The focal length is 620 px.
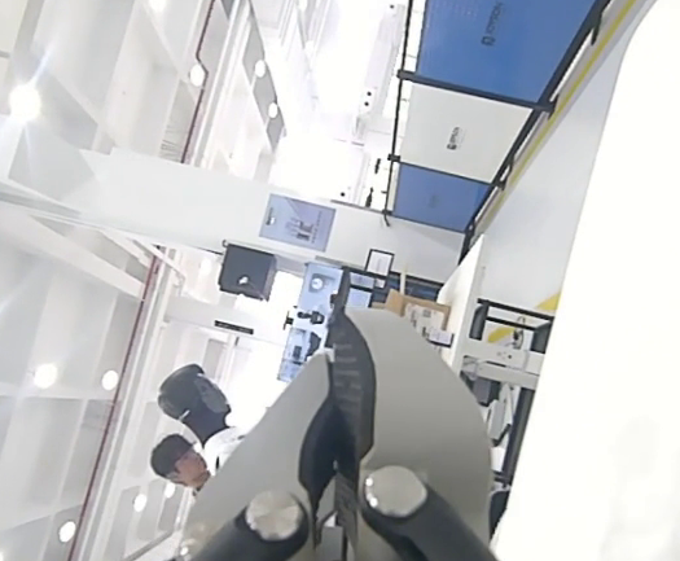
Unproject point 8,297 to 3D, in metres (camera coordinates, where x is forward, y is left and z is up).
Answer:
(4.551, 2.532, -0.162)

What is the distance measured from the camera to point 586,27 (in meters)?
3.310

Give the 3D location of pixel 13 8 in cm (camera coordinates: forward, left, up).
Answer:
(390.9, 200.0, 164.3)

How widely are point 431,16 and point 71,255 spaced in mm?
3477

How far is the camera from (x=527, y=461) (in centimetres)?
55.5

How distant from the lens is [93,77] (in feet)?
16.853

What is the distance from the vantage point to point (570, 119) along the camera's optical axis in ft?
11.218

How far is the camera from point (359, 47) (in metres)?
6.376

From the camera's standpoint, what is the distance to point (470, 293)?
5.410 feet

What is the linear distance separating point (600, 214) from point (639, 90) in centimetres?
11.6

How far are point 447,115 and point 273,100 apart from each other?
2.889m

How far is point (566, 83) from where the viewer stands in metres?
3.821

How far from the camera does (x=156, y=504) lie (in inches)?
235.77

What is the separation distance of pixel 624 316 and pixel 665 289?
5.4cm

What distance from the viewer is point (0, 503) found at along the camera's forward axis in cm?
454.0

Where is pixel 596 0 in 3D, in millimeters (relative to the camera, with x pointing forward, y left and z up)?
(3150, -1315, 1371)

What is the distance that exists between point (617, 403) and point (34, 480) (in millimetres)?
5530
